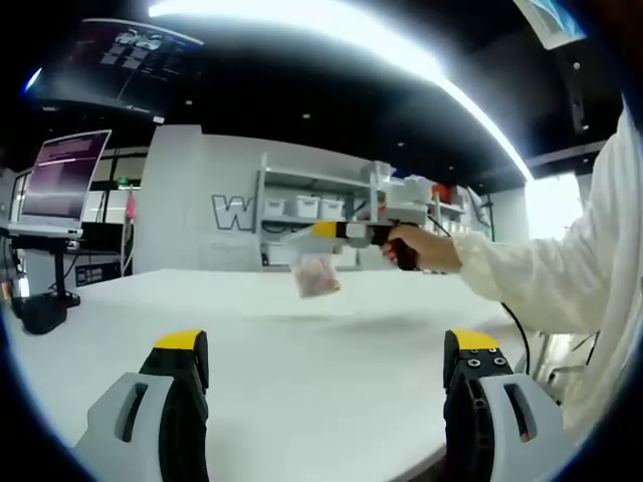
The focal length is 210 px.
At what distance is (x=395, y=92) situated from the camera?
79.43 inches

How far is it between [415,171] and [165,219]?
4.237 metres

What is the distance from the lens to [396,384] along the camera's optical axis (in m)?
0.155

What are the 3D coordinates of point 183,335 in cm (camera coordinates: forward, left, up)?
(8.8, 7.8, -5.1)

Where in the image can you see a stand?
(61, 272)

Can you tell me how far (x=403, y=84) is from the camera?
186.6 cm

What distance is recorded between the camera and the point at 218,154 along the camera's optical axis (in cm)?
242.3

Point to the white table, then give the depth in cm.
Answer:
(302,381), 16.4 cm

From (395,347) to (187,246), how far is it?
2644 mm

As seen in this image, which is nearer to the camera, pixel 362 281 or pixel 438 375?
pixel 438 375

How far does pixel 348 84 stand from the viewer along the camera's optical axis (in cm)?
197.8

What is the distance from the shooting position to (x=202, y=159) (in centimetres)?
232.7

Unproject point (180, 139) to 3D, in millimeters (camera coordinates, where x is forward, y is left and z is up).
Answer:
(2190, 2049, 1452)

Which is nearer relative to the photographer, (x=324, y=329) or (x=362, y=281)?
(x=324, y=329)

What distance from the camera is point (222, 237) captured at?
7.812 ft

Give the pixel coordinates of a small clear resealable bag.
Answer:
(317,276)

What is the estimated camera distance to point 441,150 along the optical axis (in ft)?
9.846

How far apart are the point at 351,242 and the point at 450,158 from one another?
3.885 metres

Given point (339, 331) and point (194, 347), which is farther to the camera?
point (339, 331)

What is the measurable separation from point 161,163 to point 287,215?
78.00 inches
